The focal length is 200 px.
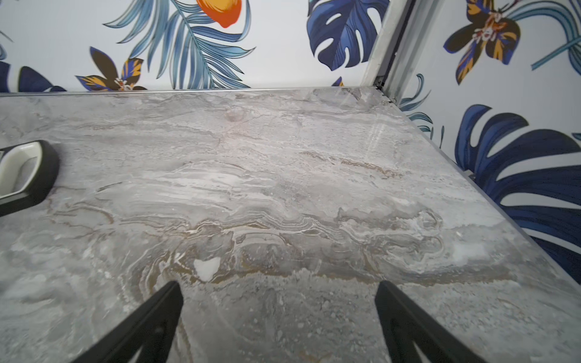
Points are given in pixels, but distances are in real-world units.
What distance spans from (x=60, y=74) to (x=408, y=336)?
627 mm

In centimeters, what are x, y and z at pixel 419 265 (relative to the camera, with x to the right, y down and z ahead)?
(11.9, 7.0, 17.6)

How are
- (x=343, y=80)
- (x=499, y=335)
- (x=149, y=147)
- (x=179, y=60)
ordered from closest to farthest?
(x=499, y=335) < (x=149, y=147) < (x=179, y=60) < (x=343, y=80)

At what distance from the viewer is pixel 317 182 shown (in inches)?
9.48

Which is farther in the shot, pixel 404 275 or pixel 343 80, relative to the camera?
pixel 343 80

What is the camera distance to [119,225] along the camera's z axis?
0.19 metres

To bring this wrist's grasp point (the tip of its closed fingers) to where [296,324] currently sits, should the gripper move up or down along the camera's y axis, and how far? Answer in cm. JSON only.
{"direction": "down", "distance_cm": 4.6}

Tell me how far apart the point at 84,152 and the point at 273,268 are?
28.7cm

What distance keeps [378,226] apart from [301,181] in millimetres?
92

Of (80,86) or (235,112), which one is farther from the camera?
(80,86)

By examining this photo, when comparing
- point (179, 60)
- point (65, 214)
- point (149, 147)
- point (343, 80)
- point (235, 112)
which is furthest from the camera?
point (343, 80)

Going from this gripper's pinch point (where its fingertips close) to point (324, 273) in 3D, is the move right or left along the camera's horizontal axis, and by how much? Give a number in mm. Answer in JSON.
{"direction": "right", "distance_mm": 34}

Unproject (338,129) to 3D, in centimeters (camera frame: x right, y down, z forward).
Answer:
(8.8, -7.4, 32.6)

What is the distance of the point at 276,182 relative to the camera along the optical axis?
0.24 meters

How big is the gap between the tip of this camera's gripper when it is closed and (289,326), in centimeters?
6.7

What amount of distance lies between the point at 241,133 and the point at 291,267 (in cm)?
20.3

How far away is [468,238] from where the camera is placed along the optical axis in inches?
7.71

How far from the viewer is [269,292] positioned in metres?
0.16

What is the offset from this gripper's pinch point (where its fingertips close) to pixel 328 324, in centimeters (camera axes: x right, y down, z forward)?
(3.2, 4.6, 5.0)

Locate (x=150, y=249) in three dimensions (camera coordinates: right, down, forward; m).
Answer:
(-0.116, 0.057, 0.178)

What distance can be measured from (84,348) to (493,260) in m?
0.32

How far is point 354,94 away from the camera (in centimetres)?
42.2

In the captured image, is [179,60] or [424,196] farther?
[179,60]

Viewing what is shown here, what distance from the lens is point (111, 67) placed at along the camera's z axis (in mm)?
400

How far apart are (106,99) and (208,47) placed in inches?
7.96

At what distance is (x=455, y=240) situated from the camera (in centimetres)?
19.4

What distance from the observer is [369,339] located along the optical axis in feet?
0.46
